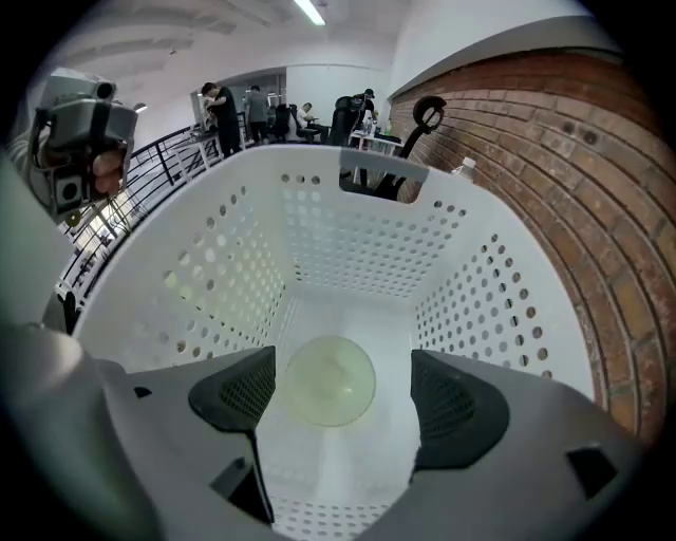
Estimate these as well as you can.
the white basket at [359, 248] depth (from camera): 19.7 centimetres
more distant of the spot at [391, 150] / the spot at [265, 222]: the spot at [391, 150]
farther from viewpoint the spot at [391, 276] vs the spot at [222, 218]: the spot at [391, 276]
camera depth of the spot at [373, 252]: 19.7 centimetres
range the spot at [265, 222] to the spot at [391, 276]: 18.1 centimetres
